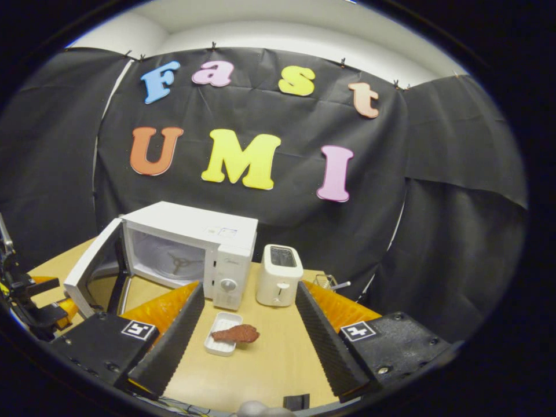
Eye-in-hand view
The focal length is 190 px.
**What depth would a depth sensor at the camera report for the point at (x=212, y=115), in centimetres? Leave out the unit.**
78.1

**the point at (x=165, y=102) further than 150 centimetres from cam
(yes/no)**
No

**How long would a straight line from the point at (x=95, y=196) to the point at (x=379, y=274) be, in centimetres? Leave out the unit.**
185.9

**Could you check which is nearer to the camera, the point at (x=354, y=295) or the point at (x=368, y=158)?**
point at (x=368, y=158)

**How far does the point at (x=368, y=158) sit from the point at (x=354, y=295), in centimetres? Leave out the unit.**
91.3

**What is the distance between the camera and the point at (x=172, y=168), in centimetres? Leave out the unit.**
80.5

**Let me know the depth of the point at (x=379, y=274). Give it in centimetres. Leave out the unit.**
90.6

